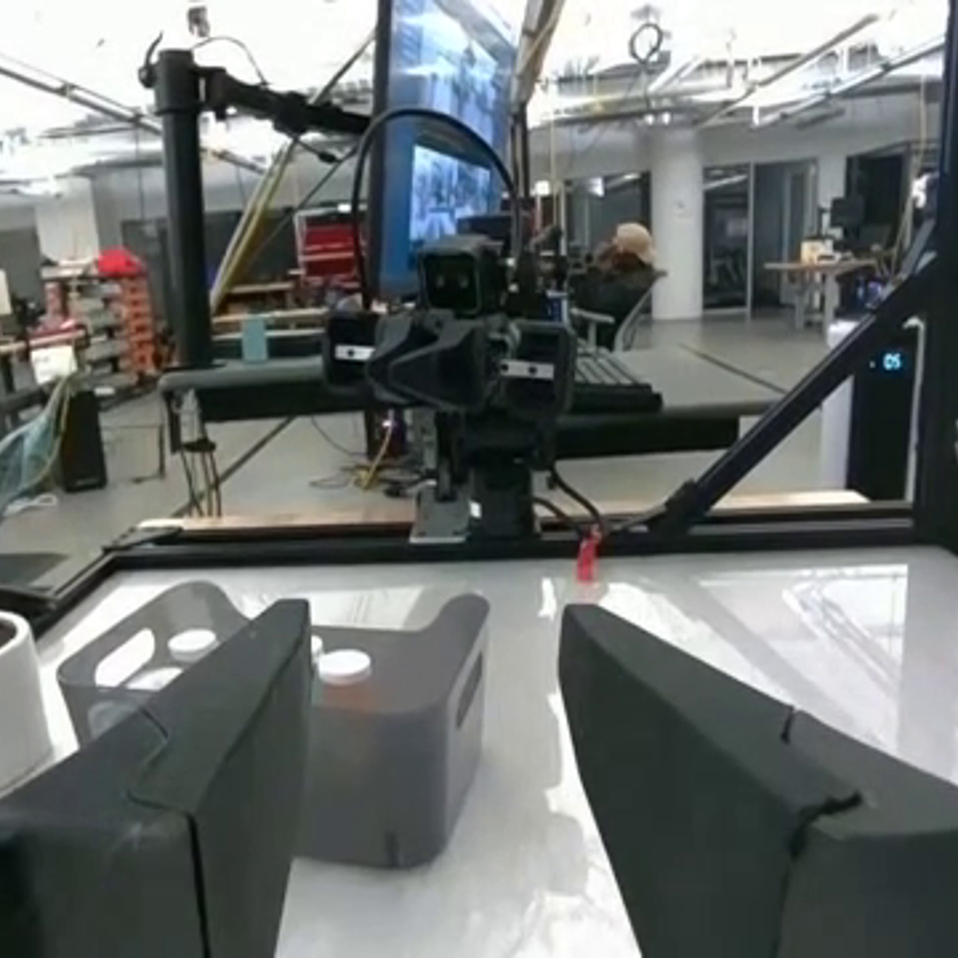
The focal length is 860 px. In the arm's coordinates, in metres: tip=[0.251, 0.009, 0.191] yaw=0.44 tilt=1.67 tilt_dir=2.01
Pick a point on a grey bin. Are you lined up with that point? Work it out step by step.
Grey bin: pixel (395, 733)
Where the gripper would land if lowered vertically: below the picture
Gap right in the picture ≈ -0.009 m
Gap up in the picture ≈ 0.206 m
Picture right, in the arm's axes = (cos(yaw), sin(yaw)) = (cos(0.44), sin(0.44)) = (0.905, 0.426)
Picture up, in the arm's axes = (-sin(yaw), cos(yaw)) = (-0.426, 0.905)
Move = gap right × picture right + gap up × picture up = -0.009 × (0.905, 0.426) + 0.206 × (-0.426, 0.905) = (-0.096, 0.183) m
Goal = tip + move = (0.251, 0.009) + (-0.096, 0.183) = (0.155, 0.192) m
Length of the move = √((-0.096)² + 0.183²) = 0.207 m
Lined up (within 0.02 m)? 0.207 ≥ 0.02, so no
